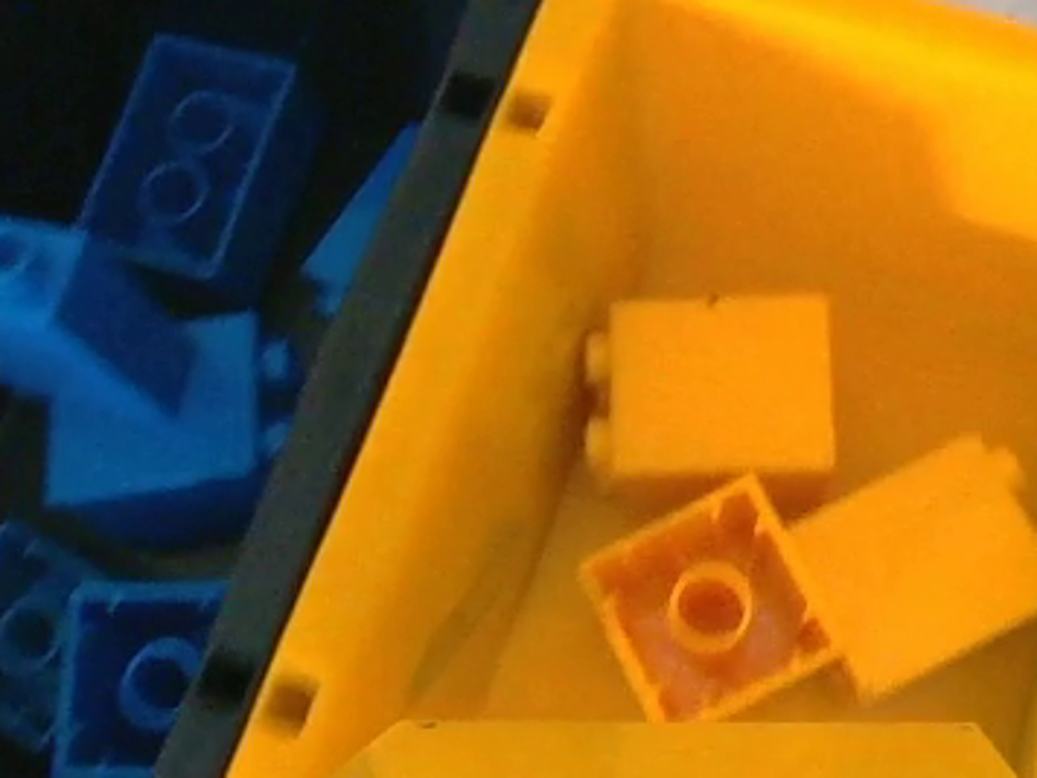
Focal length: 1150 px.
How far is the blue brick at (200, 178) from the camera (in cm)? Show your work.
Actual span: about 4.7 cm
Edge pixels: (163, 269), (252, 53)
Apparent span = sqrt((252 - 163)^2 + (269 - 53)^2) = 234 px
Distance = focal length * actual span / apparent span = 1150 * 4.7 / 234 = 23.1 cm
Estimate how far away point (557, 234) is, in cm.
17.3
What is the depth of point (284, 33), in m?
0.217
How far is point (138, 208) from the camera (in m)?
0.229
